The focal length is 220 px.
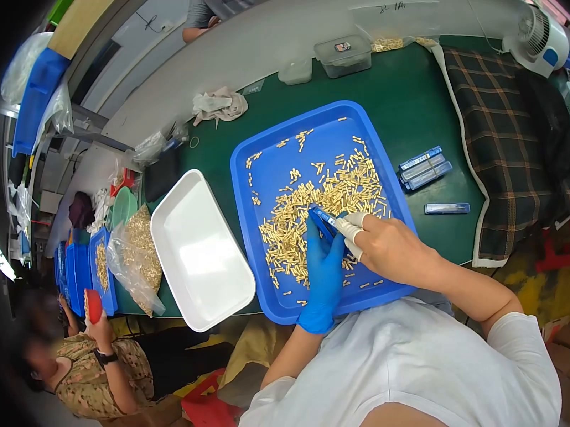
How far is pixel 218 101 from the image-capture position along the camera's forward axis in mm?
511

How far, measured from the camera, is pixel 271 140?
1.533 ft

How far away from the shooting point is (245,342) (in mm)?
774

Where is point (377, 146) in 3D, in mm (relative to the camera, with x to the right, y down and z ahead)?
(163, -123, 356)

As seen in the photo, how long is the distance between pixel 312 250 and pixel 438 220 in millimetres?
237

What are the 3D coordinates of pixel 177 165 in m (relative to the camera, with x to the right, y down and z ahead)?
(-0.309, -0.137, 0.562)

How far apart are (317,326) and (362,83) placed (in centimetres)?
51.0

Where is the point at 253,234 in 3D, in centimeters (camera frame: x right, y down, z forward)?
(-6.2, 4.2, 43.1)

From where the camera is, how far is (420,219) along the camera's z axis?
337 mm

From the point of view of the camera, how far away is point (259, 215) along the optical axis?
45.1 centimetres

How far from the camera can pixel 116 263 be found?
0.48 meters

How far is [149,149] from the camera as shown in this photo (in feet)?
1.81

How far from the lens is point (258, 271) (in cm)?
40.3

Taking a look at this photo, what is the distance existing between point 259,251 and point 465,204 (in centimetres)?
40.7

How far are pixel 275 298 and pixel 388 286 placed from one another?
0.705ft

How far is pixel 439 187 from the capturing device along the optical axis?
1.075 feet

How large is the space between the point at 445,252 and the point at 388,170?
183 millimetres

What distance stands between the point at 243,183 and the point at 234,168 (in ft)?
0.12
